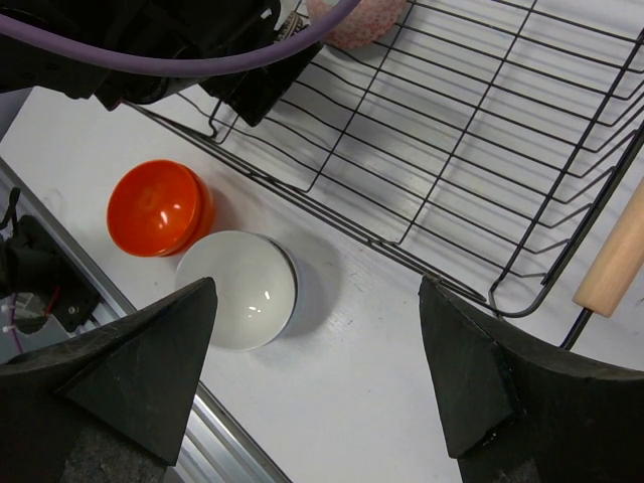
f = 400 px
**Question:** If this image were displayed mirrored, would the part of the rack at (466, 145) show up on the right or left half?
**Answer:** left

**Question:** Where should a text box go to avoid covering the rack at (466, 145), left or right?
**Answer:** left

